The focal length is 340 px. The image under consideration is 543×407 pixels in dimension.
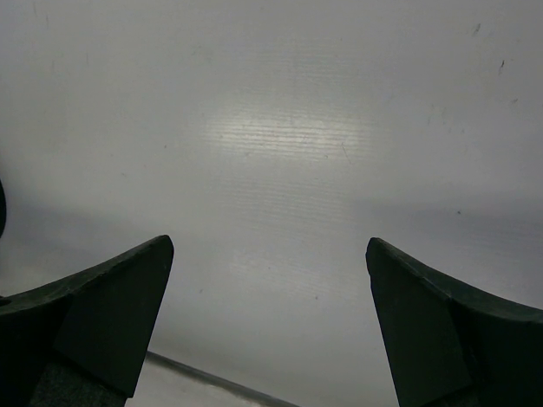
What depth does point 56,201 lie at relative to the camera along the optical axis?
19.40 inches

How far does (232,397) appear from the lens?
0.415 metres

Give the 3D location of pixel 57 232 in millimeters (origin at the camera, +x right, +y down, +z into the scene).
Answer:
(-313, 43, 504)

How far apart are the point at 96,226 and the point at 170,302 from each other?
0.149 meters

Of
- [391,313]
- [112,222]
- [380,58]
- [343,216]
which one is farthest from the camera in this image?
[112,222]

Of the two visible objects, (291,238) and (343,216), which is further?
(291,238)

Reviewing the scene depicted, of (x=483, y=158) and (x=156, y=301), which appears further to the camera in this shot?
(x=483, y=158)

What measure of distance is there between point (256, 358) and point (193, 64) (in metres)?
0.341

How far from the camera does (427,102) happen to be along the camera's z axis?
286 mm

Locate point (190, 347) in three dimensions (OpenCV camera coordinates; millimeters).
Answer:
(-104, 185, 438)

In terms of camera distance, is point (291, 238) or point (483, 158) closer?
point (483, 158)

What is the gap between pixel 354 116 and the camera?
1.021ft

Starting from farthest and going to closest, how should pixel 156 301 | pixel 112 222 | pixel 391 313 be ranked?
pixel 112 222
pixel 156 301
pixel 391 313

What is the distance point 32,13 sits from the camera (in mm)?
451

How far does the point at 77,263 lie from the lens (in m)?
0.497

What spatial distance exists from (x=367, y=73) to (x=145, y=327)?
0.273 meters

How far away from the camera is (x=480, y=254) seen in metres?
0.288

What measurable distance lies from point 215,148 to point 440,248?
247mm

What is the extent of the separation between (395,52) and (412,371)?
272mm

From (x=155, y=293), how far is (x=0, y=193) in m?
0.549

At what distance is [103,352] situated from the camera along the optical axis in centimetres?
9.7

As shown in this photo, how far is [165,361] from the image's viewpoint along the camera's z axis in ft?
1.495

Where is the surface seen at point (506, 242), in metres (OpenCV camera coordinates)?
(0.198, 0.033, 0.279)
